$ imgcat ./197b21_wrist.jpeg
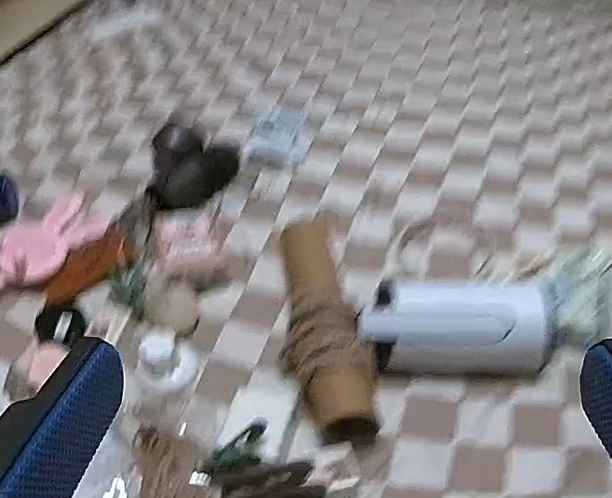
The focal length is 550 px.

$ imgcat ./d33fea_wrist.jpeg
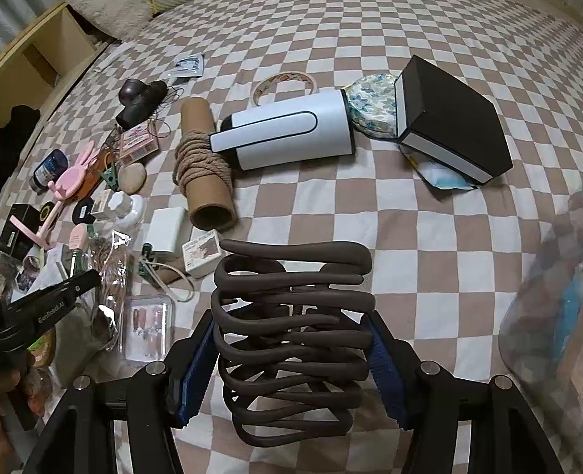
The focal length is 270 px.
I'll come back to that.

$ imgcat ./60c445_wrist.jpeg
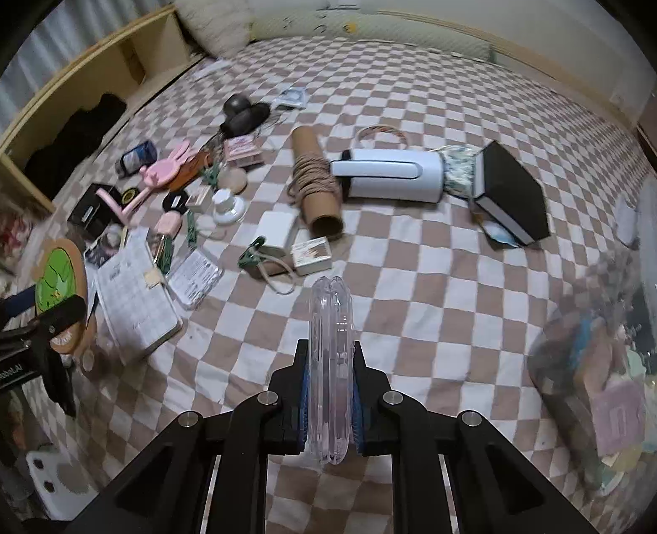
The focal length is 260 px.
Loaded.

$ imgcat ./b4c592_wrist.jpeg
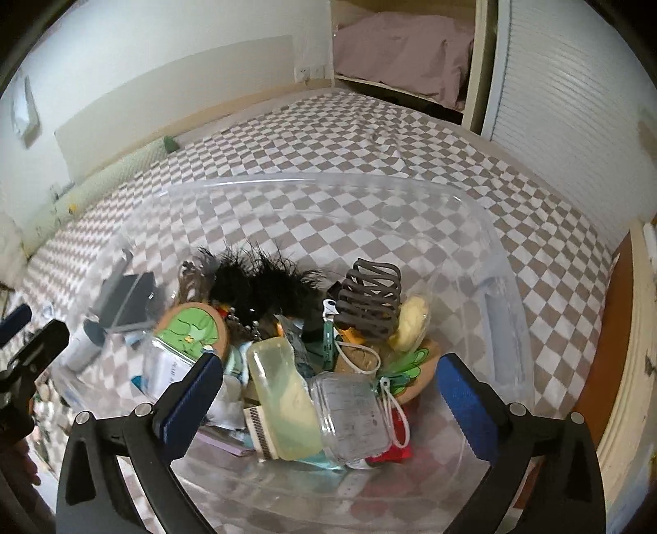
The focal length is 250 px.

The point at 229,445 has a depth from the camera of 19.2 cm.
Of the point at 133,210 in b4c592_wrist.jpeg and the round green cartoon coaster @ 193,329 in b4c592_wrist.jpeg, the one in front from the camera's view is the round green cartoon coaster @ 193,329 in b4c592_wrist.jpeg.
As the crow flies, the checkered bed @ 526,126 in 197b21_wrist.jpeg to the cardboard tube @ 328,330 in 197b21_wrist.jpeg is 39.1 cm.
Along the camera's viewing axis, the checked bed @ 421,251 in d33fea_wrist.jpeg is 21.0 cm out.
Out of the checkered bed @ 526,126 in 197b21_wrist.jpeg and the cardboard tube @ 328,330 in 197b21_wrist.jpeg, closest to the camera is the cardboard tube.
